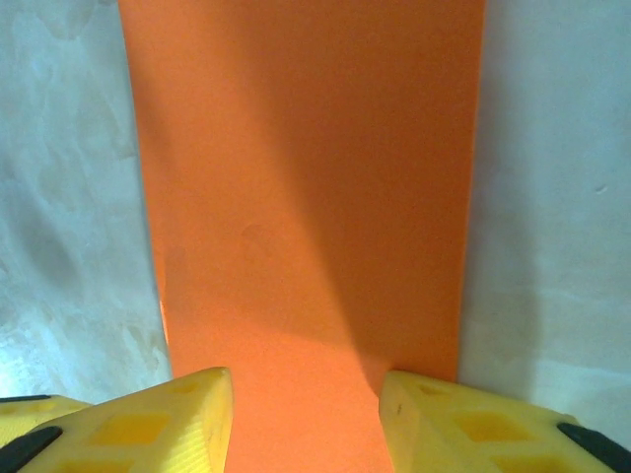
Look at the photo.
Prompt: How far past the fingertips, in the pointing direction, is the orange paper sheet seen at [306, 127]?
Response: Estimated 0.017 meters.

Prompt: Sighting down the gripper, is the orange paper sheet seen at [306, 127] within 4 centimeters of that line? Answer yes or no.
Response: No

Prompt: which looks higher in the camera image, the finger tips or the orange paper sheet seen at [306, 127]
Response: The orange paper sheet seen at [306, 127] is higher in the camera image.

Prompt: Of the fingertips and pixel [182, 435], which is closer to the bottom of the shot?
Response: Pixel [182, 435] is closer to the bottom edge than the fingertips.

